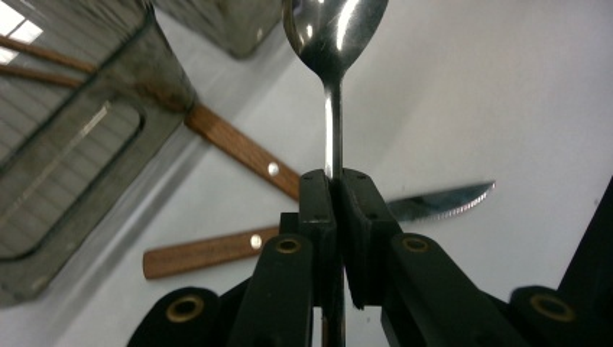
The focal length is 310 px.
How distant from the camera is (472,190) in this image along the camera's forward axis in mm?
185

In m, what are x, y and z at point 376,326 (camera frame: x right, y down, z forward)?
(0.039, 0.085, 0.174)

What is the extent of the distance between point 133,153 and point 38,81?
0.304 ft

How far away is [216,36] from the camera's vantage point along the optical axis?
7.61 inches

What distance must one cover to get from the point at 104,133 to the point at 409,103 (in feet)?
0.568

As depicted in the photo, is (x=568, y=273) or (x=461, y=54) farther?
(x=461, y=54)

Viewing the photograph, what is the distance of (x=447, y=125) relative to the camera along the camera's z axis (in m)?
0.203

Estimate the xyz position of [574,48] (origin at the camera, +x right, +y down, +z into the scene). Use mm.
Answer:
(190, -89, 221)

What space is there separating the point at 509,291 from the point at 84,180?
233mm

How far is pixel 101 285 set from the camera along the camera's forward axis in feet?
0.563

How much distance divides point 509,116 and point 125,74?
0.223 meters

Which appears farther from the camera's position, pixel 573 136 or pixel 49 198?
pixel 573 136

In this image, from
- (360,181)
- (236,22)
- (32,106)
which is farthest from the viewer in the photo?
(32,106)

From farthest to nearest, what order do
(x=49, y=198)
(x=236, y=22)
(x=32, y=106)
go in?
(x=32, y=106)
(x=236, y=22)
(x=49, y=198)

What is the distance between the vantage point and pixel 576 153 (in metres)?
0.202

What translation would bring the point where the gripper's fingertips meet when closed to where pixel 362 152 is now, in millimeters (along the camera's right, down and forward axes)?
(25, -21, 82)

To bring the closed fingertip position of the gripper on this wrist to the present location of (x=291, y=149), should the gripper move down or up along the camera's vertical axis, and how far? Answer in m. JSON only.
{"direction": "up", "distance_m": 0.022}

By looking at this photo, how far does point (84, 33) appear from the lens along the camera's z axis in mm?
202

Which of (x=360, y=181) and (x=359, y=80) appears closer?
(x=360, y=181)

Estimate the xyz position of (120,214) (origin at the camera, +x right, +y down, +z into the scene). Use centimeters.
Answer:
(-10.7, 2.4, 18.0)

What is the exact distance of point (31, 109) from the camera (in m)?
0.190

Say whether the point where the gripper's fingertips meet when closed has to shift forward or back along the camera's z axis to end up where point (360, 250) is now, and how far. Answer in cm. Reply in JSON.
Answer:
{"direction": "back", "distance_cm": 3.9}

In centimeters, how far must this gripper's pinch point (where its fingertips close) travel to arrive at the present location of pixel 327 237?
4.2

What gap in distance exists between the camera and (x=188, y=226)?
0.181m

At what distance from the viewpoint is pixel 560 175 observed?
19.8cm

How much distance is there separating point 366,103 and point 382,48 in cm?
4.3

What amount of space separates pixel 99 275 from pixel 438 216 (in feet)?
0.641
